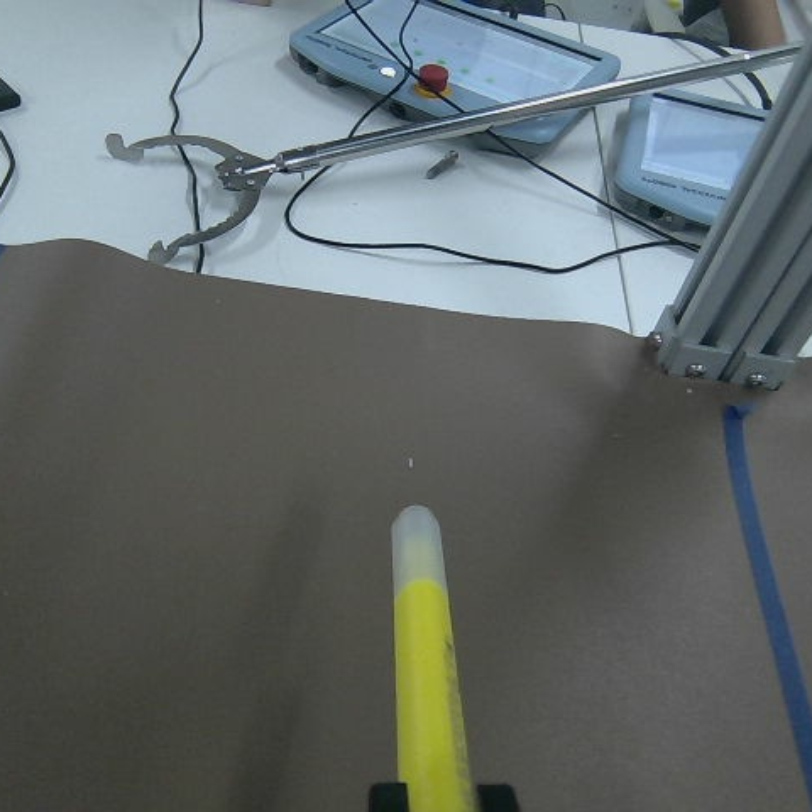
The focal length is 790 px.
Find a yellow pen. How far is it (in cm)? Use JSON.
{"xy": [433, 768], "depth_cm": 15.5}
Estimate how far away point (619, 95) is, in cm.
74.3
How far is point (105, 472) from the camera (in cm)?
33.7
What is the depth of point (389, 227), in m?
0.659
